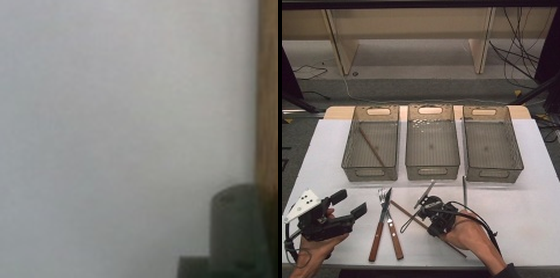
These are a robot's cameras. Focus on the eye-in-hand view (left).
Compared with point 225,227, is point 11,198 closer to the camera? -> No.
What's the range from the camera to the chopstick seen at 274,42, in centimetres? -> 10.6cm.
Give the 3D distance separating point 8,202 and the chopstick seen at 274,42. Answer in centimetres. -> 6.5cm.
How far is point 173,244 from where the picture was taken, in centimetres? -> 11.1cm.
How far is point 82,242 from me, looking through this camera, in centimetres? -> 11.6cm.
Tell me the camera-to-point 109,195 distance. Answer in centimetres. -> 11.5cm.
